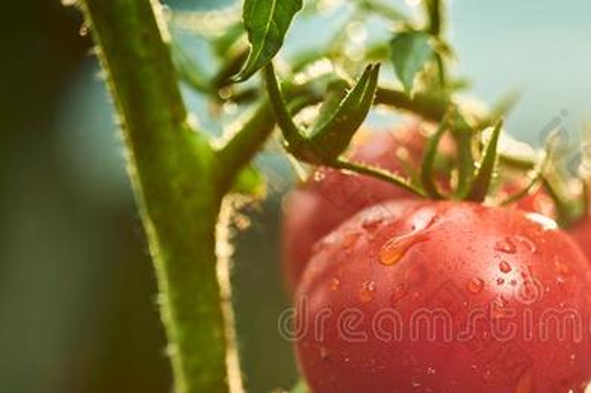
1. Where along the depth axis is the green leaf at [342, 120], counting from the camera in centimeters?
About 34.8 cm
2. What's the overall length of the green sepal at [485, 168] in centimeters?
About 1.8 cm
3. In the real world, how wide is the green leaf at [342, 120] in centimeters?
About 0.7 cm
4. Ignore everything else; how wide is the green sepal at [485, 168] in centimeters?
About 0.4 cm
5. camera to the cherry tomato at [449, 337] distance pls
(Unit: centimeters)
About 38.0 cm
